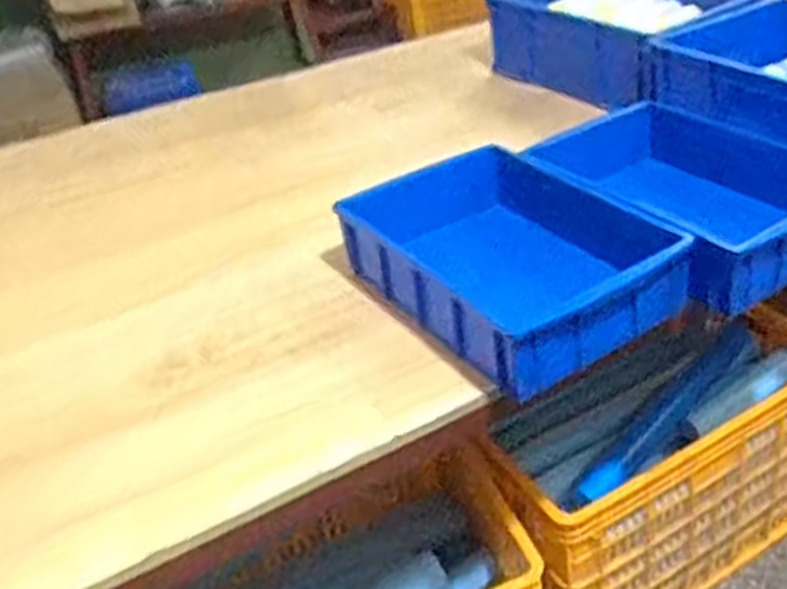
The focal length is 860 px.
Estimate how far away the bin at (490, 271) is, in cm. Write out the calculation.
Edges: (343, 198), (639, 338)
Actual size ≈ 40.6 cm
Size in pixels = √((639 − 343)² + (338 − 198)²) = 327 px
Distance = focal length × actual size / size in pixels = 860 × 40.6 / 327 = 106.8 cm
